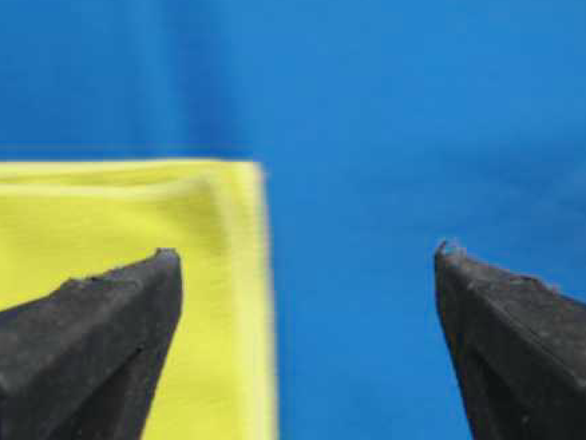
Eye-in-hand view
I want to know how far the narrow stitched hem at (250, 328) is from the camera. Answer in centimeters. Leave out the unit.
24.3
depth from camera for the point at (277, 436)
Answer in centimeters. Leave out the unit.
23.7
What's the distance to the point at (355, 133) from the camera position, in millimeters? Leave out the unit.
269
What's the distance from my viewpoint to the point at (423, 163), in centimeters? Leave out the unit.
26.7
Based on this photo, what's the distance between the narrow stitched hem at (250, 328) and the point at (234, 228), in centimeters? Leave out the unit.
3.0
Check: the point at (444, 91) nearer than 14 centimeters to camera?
No
